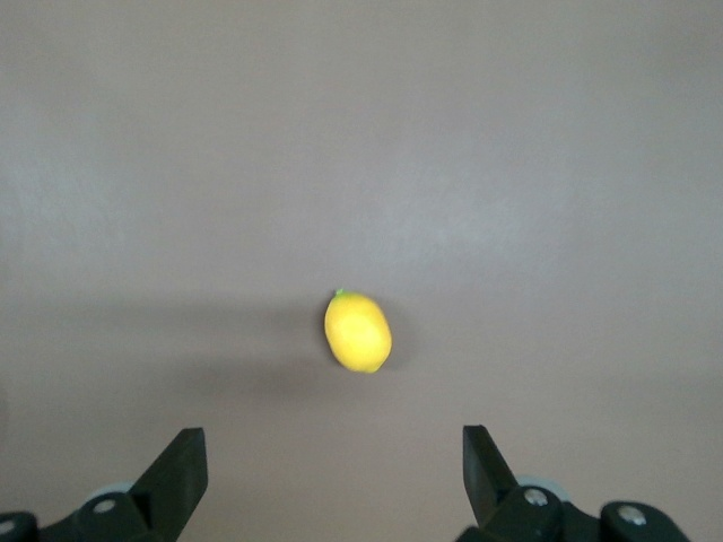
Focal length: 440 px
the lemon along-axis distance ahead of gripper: 27.3 cm
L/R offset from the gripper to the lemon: Right 0.4 cm
